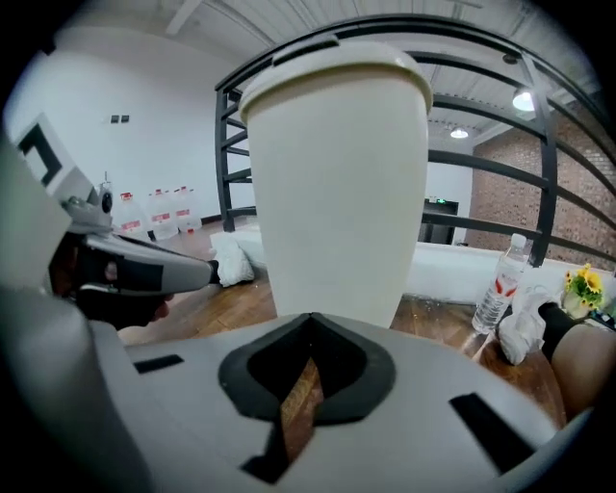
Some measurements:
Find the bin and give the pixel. x=336, y=182
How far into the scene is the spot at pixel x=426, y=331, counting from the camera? The depth of the spot at pixel x=426, y=331 is 24.1cm.
